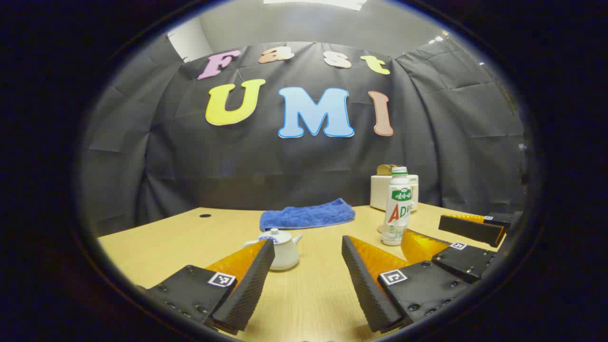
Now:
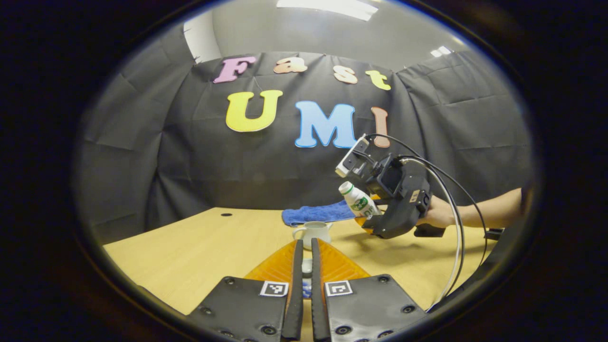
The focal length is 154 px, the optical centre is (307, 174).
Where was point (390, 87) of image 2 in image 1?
[389, 72]
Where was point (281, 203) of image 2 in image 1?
[266, 202]
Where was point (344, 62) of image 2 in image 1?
[336, 49]
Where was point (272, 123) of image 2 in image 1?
[253, 113]
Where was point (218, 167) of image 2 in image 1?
[200, 165]
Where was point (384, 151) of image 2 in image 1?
[386, 140]
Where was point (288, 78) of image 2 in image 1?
[273, 67]
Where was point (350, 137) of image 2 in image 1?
[345, 124]
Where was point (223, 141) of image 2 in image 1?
[204, 137]
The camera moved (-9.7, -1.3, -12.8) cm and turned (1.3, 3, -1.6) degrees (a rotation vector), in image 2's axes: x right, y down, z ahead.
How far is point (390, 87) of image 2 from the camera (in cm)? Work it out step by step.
In image 1: (389, 72)
Lens distortion: too large to triangulate
Depth ~ 93.0 cm
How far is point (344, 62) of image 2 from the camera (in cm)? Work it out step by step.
In image 1: (336, 49)
Lens distortion: too large to triangulate
Depth ~ 90.5 cm
